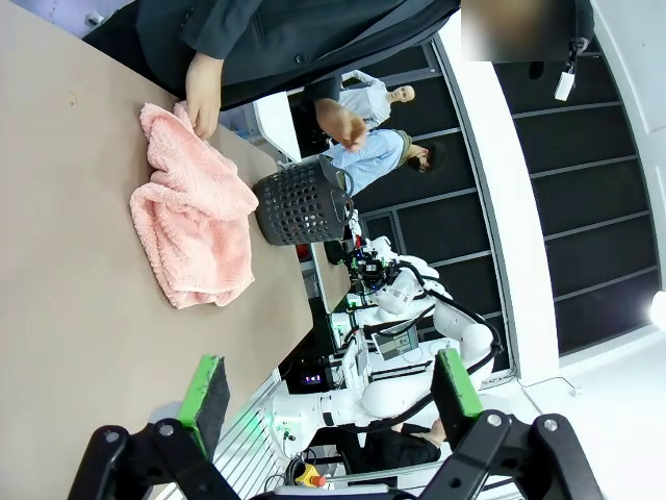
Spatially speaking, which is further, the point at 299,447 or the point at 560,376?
the point at 560,376

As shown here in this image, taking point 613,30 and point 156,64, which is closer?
point 156,64

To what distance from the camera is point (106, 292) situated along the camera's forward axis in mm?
386

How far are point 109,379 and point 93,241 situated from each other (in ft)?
0.523

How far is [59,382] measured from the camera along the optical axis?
283 millimetres

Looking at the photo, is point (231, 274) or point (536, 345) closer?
point (231, 274)

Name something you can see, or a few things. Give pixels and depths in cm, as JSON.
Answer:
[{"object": "table", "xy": [62, 314], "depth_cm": 31.2}]

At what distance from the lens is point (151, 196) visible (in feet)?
1.602

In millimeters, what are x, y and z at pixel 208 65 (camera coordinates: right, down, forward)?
(-201, -313, 542)

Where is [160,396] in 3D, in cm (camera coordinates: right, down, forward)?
(-22.2, 18.2, 43.4)

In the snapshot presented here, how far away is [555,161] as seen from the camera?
430.4 centimetres

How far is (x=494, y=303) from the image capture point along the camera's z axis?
4842 mm

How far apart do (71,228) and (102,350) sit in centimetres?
13.8

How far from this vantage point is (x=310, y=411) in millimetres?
1057

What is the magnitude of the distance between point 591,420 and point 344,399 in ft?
11.961

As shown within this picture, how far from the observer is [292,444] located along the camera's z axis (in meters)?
1.068

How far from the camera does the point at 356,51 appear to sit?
65.2cm

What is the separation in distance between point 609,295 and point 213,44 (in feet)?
18.326
